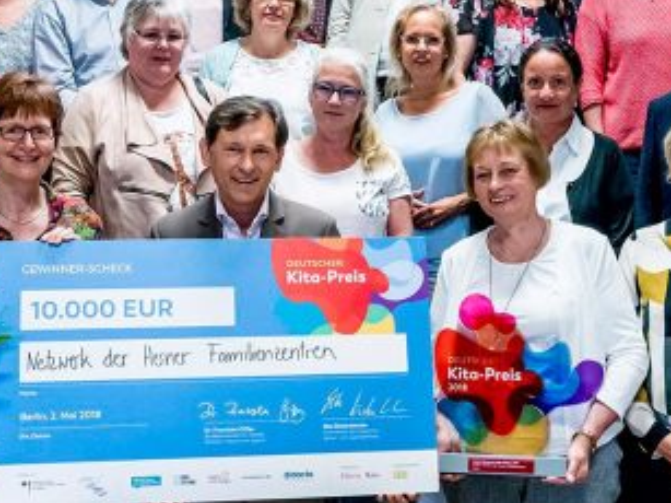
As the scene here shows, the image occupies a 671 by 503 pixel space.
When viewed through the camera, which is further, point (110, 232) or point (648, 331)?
point (110, 232)

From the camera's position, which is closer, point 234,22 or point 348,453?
point 348,453

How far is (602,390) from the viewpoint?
3.47 metres

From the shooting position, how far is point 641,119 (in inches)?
192

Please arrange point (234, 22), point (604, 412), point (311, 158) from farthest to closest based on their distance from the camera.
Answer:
point (234, 22), point (311, 158), point (604, 412)

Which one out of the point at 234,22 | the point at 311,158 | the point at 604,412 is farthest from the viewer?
the point at 234,22

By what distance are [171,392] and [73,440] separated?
26 centimetres

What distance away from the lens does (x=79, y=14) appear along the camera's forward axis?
502cm

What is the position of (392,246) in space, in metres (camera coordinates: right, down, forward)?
(0.14, -0.01, 3.58)

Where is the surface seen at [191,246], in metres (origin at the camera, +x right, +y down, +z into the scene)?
(-0.35, -0.01, 3.57)

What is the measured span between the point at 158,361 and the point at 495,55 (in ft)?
6.46

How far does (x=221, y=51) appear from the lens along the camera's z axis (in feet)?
15.3

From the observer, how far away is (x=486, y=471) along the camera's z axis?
3.48m

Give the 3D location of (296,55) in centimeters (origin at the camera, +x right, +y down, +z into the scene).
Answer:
(-12, -62, 459)

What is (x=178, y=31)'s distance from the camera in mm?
4245

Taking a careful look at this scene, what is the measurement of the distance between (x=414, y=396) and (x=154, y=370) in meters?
0.64

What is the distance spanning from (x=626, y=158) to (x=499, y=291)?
134cm

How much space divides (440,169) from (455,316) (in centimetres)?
87

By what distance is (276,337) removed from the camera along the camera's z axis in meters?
3.57

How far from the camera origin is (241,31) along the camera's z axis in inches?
194

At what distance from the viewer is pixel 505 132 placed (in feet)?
11.6

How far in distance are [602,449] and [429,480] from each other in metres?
0.44

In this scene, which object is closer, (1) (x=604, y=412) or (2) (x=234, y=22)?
(1) (x=604, y=412)
